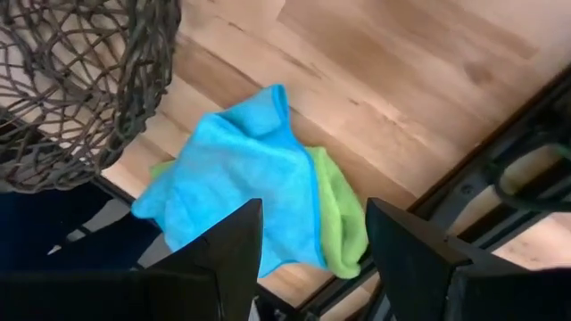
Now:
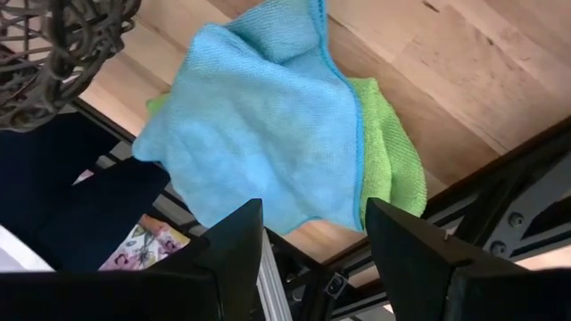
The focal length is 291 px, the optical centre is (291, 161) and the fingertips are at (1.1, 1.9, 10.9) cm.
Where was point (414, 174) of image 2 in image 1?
[357, 214]
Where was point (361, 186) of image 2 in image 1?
[320, 226]
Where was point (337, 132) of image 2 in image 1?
[299, 185]
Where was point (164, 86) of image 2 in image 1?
[166, 155]
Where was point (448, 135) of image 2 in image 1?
[379, 185]
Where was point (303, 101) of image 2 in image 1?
[274, 164]
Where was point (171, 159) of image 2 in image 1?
[168, 213]
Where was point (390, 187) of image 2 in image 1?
[341, 226]
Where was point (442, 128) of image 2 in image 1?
[374, 180]
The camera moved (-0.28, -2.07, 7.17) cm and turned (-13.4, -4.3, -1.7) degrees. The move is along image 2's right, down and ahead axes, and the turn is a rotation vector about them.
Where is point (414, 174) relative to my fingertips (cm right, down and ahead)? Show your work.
Same point in image 1: (357, 214)
Lens distortion: small
Corrected for the turn = (357, 214) rotated by (13.4, 4.3, 1.7) degrees = (379, 148)
Disparity in x = 379 − 414 = -35 px
Pixels from centre = 379 − 291 = 88 px
Depth = (focal length × move right − pixels from centre × move ahead) / disparity = (291 × (-0.28) − 88 × 7.17) / (-35) = (-81.48 − 630.96) / (-35) = -712.44 / (-35) = 20.4 cm
Right of the camera = (x − centre x) × depth / focal length = (414 − 291) × 20.4 / 291 = 8.6 cm
Down from the camera = (y − centre y) × depth / focal length = (174 − 161) × 20.4 / 291 = 0.9 cm
From the fingertips = (right, down, depth) − fingertips = (8.6, 0.9, 20.4) − (1.1, 1.9, 10.9) = (7.5, -1.0, 9.5) cm
Between the fingers? no
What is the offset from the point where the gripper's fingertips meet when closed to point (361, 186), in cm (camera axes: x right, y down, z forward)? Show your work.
Same point in image 1: (320, 226)
Lens distortion: small
Corrected for the turn = (320, 226) rotated by (13.4, 4.3, 1.7) degrees = (340, 158)
Disparity in y = 158 − 186 = -28 px
Pixels from centre = 158 − 161 = -3 px
Depth = (focal length × move down − pixels from centre × move ahead) / disparity = (291 × (-2.07) − (-3) × 7.17) / (-28) = (-602.37 − (-21.51)) / (-28) = -580.86 / (-28) = 20.7 cm
Right of the camera = (x − centre x) × depth / focal length = (361 − 291) × 20.7 / 291 = 5.0 cm
Down from the camera = (y − centre y) × depth / focal length = (186 − 161) × 20.7 / 291 = 1.8 cm
From the fingertips = (right, down, depth) − fingertips = (5.0, 1.8, 20.7) − (1.1, 1.9, 10.9) = (3.9, -0.1, 9.8) cm
Between the fingers? no
